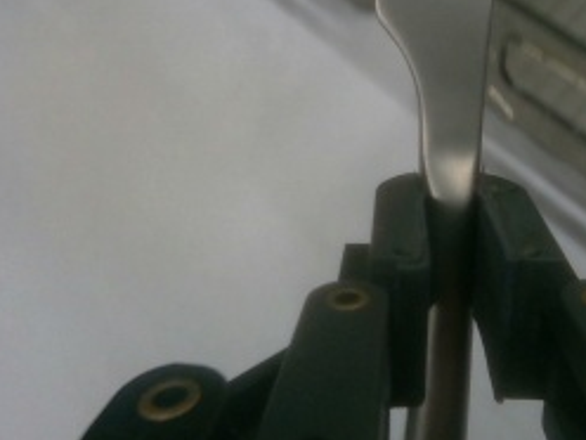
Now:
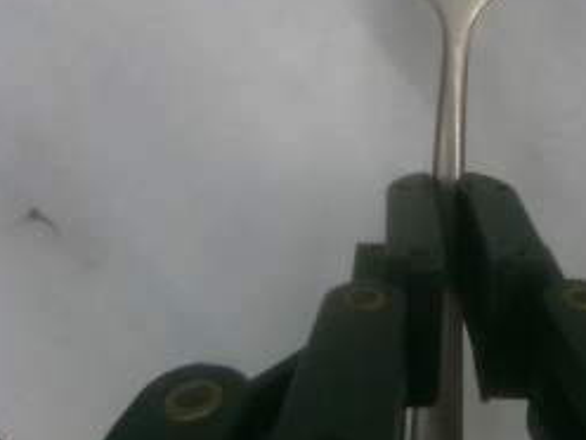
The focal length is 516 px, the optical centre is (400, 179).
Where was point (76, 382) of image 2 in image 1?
out of view
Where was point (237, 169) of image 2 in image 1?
hidden
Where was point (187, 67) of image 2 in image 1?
[242, 334]
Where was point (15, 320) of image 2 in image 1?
out of view
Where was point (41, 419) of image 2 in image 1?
out of view
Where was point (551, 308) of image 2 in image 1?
on the gripper
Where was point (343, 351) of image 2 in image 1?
on the gripper
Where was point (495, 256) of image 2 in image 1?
on the gripper
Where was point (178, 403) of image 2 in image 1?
on the gripper
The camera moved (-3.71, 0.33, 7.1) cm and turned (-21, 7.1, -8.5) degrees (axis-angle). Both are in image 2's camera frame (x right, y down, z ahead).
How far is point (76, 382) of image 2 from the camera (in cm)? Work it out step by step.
Same point in image 1: out of view, so can't triangulate
Depth ≈ 13.6 cm
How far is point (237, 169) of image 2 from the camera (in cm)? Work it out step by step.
Same point in image 1: hidden, so can't triangulate
Depth ≈ 13.5 cm
